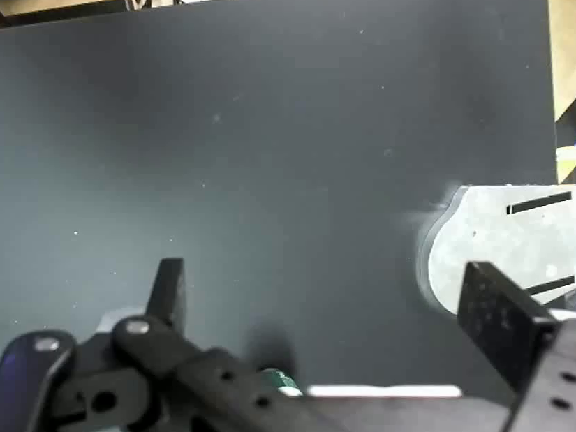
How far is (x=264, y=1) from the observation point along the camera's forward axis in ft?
1.828

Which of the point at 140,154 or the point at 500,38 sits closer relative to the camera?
the point at 140,154

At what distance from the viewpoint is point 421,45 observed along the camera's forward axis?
62.3cm

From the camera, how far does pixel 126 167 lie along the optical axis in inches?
20.76

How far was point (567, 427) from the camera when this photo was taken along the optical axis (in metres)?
0.083

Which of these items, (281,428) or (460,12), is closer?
(281,428)

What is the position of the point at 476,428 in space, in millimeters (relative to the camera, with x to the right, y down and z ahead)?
(32, 36, 91)

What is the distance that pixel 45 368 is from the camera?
0.093 metres

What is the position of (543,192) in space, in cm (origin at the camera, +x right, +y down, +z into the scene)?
(30.9, -2.8, 66.6)

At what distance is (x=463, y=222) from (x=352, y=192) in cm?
13.9

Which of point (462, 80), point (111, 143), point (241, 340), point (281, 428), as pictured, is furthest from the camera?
point (462, 80)

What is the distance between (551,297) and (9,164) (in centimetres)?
65.9

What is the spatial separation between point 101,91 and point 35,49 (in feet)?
0.241

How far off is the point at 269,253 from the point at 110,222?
18.2cm

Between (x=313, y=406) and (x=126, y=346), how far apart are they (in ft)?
0.137

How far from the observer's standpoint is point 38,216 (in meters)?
0.504

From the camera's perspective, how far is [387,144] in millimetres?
624

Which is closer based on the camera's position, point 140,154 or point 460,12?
point 140,154

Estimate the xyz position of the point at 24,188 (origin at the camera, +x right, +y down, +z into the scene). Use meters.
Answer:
(-0.269, -0.028, 0.496)

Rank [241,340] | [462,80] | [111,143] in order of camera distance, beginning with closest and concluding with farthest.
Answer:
[111,143] → [241,340] → [462,80]

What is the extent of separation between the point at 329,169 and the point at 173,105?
19.4 centimetres

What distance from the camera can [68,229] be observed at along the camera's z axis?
51.6 centimetres

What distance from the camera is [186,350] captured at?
4.01 inches
